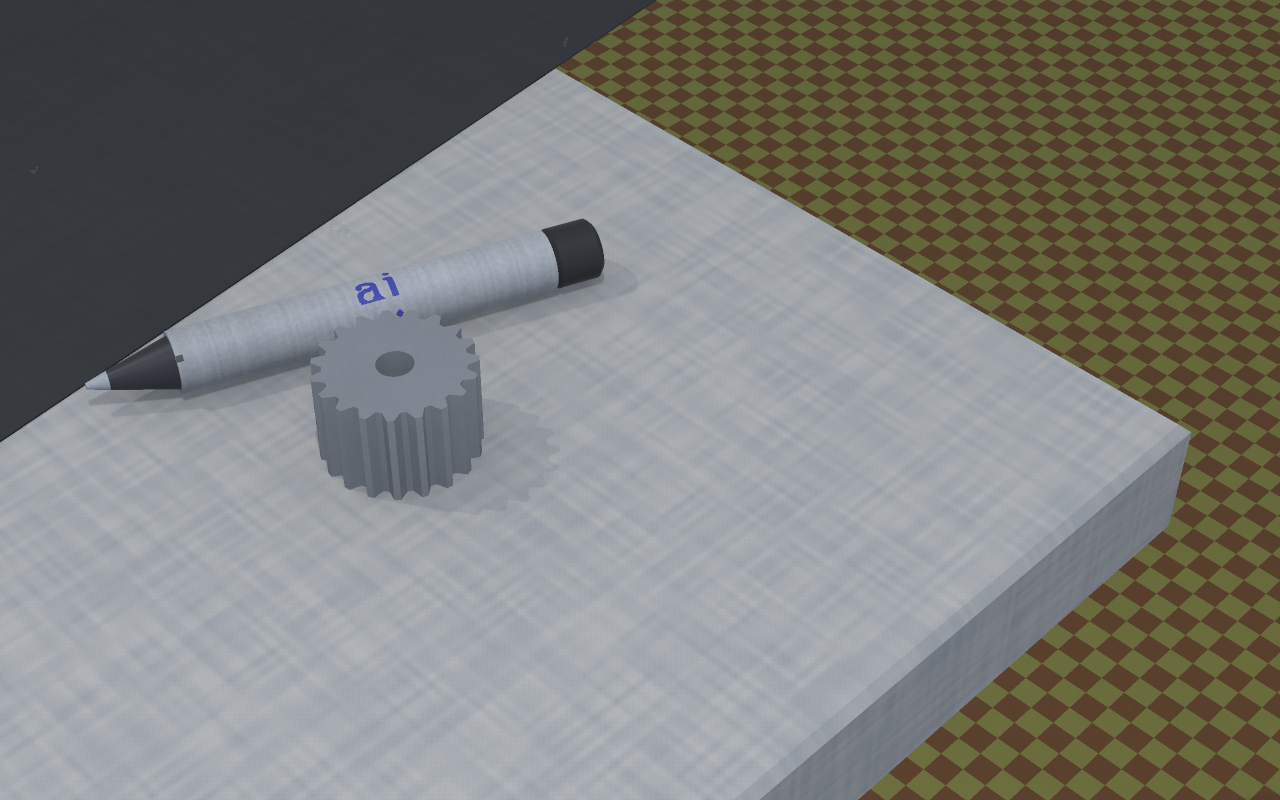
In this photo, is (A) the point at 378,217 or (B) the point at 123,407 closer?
(B) the point at 123,407

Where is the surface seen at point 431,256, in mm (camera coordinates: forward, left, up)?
(446, 43, 30)

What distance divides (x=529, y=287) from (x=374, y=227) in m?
0.04

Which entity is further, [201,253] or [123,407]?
[201,253]

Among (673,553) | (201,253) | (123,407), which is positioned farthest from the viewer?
(201,253)

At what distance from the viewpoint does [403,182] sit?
18.32 inches

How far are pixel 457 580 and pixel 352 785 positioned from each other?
0.05m

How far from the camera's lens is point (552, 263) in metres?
0.43

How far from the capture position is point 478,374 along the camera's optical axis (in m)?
0.39

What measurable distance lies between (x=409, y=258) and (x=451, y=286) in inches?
1.04

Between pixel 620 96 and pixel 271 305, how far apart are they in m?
1.46

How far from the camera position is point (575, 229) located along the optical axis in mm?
433

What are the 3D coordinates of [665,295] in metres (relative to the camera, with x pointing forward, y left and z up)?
(0.437, -0.005, 0.021)

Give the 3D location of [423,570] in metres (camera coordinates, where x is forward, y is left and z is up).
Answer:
(0.380, 0.038, -0.030)

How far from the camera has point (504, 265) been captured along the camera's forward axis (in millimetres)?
426

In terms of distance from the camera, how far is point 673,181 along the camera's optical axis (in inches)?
18.36

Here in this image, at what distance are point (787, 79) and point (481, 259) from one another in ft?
4.86

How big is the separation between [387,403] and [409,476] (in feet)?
0.05

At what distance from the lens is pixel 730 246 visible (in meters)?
0.45

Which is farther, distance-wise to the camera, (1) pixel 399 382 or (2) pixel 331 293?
(2) pixel 331 293

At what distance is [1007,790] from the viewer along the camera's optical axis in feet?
4.29

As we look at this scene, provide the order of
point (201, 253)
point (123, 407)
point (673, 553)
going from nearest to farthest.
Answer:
point (673, 553) < point (123, 407) < point (201, 253)

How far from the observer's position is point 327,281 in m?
0.44
